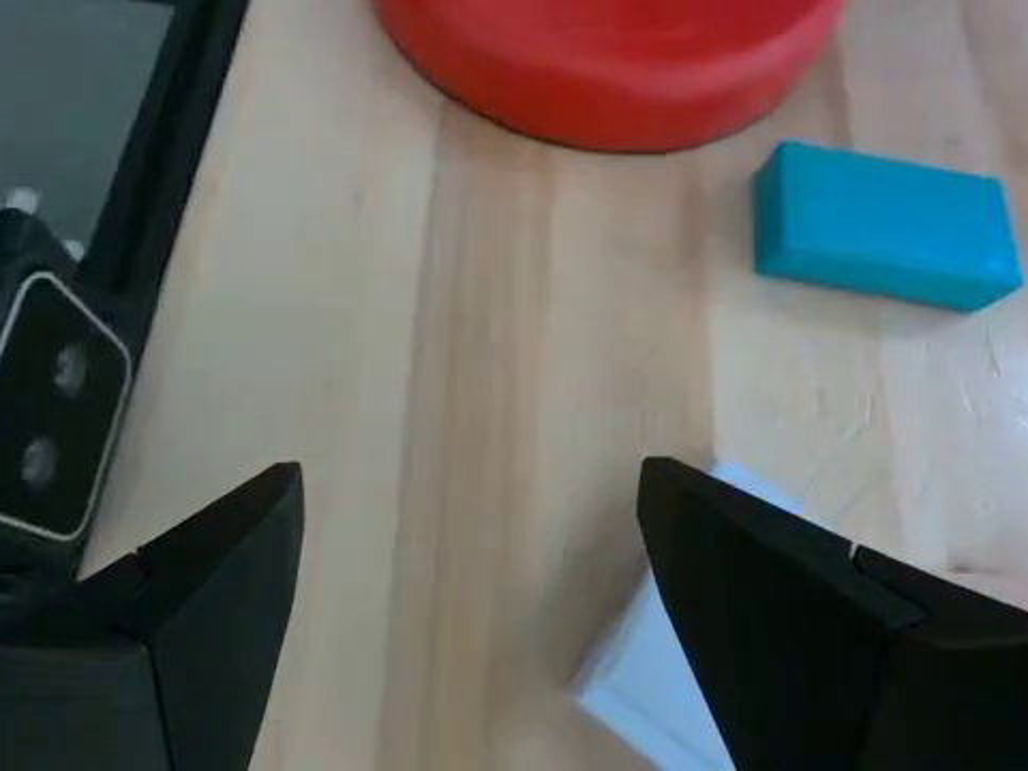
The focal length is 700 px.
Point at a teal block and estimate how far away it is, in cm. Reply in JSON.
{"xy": [887, 225], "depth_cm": 17.9}
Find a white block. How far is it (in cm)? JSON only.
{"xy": [652, 669], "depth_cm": 13.7}
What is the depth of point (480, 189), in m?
0.194
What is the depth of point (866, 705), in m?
0.061
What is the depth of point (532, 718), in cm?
14.7
